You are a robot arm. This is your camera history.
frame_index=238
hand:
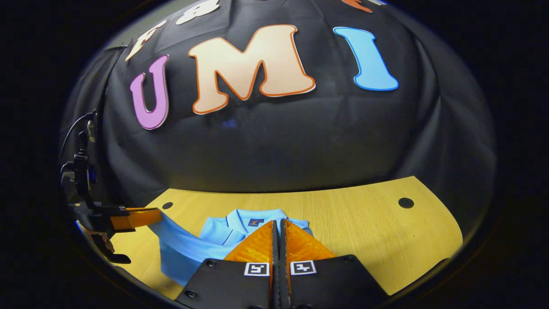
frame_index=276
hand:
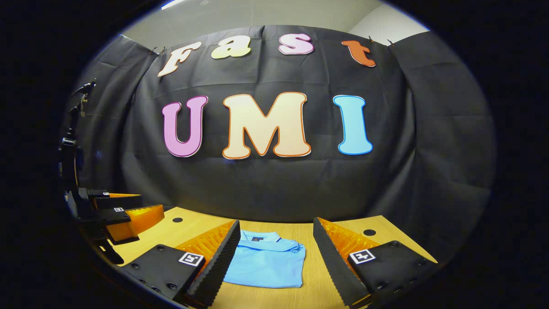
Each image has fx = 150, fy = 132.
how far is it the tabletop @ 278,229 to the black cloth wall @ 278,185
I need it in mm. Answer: Estimated: 210 millimetres.
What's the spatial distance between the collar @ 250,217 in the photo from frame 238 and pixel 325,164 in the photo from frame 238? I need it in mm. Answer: Somewhere around 281 millimetres.
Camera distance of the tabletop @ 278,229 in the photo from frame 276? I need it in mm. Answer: Approximately 529 millimetres.
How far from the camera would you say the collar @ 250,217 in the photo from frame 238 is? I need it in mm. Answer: I'd estimate 372 millimetres.
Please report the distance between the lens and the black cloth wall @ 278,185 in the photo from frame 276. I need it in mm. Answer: About 576 millimetres from the camera.
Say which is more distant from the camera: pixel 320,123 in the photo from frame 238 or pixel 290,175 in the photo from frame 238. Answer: Pixel 290,175 in the photo from frame 238, I'd say.
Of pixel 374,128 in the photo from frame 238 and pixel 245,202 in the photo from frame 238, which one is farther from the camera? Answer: Pixel 245,202 in the photo from frame 238, I'd say.
